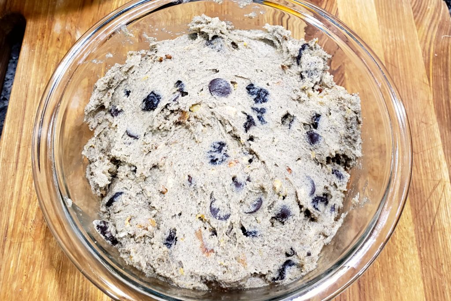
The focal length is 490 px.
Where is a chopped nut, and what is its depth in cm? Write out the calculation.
Position in the image: (203, 244)
Endpoints: (196, 230), (208, 256)
Span in the image = √((208 - 196)² + (256 - 230)²) = 29 px
Real span ≈ 1.5 cm
Depth = focal length · real span / span in the image = 490 · 1.5 / 29 = 25.3 cm
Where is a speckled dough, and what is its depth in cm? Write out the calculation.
Position in the image: (221, 155)
Endpoints: (94, 223), (356, 96)
Span in the image = √((356 - 94)² + (223 - 96)²) = 291 px
Real span ≈ 16.6 cm
Depth = focal length · real span / span in the image = 490 · 16.6 / 291 = 28.0 cm
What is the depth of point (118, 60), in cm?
30.8
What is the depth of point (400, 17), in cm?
33.1
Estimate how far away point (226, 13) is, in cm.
31.3
